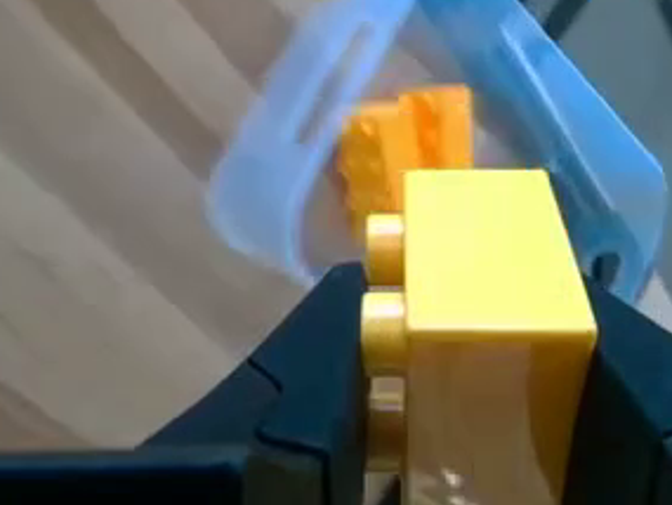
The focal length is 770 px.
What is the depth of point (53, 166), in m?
0.28
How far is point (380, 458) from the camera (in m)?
0.09
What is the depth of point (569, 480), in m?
0.08
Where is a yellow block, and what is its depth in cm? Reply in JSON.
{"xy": [484, 329], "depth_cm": 7.9}
